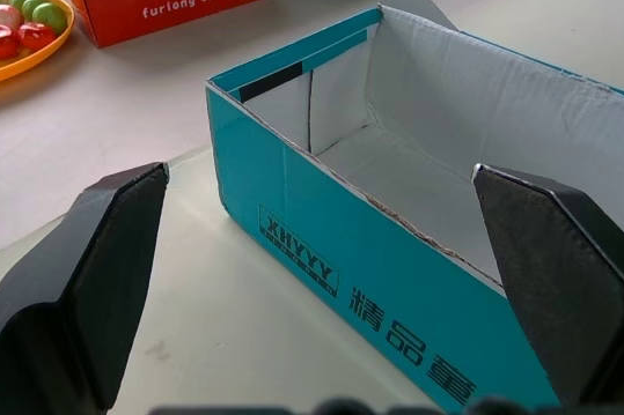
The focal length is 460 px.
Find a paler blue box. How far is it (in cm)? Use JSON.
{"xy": [351, 133], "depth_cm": 31.7}
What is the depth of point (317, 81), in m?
0.271
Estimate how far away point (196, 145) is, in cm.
31.8
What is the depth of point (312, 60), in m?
0.260
